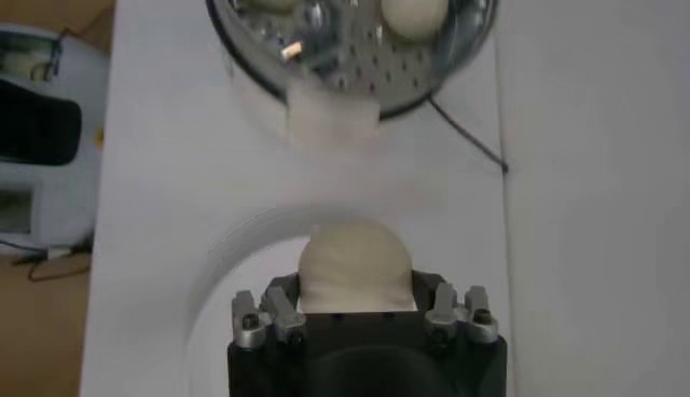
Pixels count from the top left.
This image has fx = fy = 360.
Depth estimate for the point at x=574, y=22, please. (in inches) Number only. 19.6
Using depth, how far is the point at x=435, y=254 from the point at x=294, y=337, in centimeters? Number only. 42.6
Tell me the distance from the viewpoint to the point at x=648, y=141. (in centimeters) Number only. 38.8
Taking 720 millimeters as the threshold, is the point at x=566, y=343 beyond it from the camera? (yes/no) no
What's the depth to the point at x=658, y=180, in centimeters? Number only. 37.6
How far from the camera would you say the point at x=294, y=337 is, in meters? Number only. 0.151
